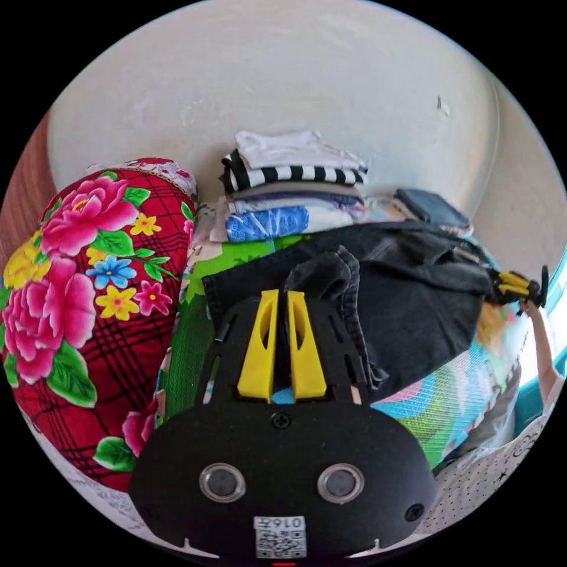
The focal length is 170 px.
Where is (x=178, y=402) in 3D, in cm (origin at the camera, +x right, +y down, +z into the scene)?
(-18.9, 19.8, 21.2)

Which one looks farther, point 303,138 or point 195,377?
point 303,138

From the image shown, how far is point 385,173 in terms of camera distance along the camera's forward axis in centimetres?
75.2

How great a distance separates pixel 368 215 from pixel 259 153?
0.56 m

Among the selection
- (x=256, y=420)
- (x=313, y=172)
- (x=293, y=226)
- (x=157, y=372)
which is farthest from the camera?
(x=293, y=226)

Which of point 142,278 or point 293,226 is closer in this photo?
point 142,278

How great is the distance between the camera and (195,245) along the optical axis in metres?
0.51

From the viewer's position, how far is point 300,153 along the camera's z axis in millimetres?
434

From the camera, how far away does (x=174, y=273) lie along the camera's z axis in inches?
13.34

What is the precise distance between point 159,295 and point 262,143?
0.60 metres

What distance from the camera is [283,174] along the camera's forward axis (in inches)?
15.11

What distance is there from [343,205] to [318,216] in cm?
13.0

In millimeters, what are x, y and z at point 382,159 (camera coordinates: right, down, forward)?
(546, -733, 683)

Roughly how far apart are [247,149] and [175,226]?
0.35 metres

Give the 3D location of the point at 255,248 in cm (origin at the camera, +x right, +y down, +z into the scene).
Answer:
(-9.6, -12.4, 50.0)

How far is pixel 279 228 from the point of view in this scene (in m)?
0.49

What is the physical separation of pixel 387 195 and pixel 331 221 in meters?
0.71

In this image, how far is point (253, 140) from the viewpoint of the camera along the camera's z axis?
466mm

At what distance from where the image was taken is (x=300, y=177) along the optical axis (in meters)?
0.41

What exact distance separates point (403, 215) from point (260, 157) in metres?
0.80

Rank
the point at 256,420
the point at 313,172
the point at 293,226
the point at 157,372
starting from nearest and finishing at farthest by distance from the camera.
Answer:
1. the point at 256,420
2. the point at 157,372
3. the point at 313,172
4. the point at 293,226

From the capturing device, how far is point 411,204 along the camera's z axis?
658mm

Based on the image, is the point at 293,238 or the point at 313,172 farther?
the point at 293,238
